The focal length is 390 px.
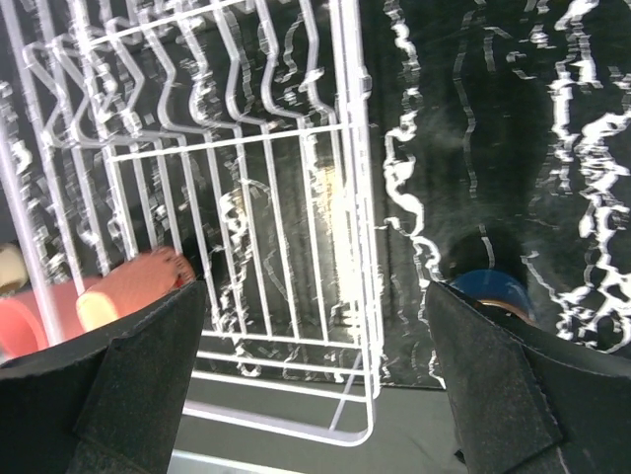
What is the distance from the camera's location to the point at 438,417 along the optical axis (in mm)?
356

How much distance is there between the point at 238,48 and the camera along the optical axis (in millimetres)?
341

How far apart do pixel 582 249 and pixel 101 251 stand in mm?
500

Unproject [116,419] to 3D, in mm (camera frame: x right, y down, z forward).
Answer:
(-45, 40, 85)

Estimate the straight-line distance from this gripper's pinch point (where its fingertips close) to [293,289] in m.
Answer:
0.236

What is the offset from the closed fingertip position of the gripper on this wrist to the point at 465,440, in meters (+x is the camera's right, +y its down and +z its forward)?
(0.044, 0.039, -0.038)

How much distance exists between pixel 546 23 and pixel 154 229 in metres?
0.402

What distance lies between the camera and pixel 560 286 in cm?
29.2

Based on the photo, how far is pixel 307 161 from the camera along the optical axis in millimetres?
343

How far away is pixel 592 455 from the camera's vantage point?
6.3cm

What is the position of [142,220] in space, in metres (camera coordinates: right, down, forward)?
(-0.200, -0.023, 0.434)

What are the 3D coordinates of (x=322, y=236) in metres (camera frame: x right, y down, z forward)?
(0.003, -0.004, 0.355)

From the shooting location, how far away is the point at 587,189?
270mm

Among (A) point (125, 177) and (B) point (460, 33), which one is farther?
(A) point (125, 177)

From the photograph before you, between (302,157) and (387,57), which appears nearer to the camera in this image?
(387,57)

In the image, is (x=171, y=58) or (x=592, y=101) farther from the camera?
(x=171, y=58)

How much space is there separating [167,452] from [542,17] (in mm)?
321

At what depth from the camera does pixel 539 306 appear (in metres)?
0.302

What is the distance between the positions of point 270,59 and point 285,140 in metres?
0.069

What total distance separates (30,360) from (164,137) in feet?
1.171

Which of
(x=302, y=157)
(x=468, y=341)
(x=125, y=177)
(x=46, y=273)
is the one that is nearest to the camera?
(x=468, y=341)

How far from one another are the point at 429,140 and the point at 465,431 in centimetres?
23.6

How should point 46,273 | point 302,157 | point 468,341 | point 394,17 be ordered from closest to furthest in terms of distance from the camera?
point 468,341 → point 394,17 → point 302,157 → point 46,273

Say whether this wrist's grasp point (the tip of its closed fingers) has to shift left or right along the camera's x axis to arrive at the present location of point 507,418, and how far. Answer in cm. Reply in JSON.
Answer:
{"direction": "right", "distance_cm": 4.4}

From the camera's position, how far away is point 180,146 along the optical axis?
38.9 centimetres

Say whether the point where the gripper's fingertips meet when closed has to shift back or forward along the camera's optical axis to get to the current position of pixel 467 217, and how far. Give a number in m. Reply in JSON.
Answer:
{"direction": "forward", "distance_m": 0.156}

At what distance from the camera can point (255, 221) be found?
1.243 ft
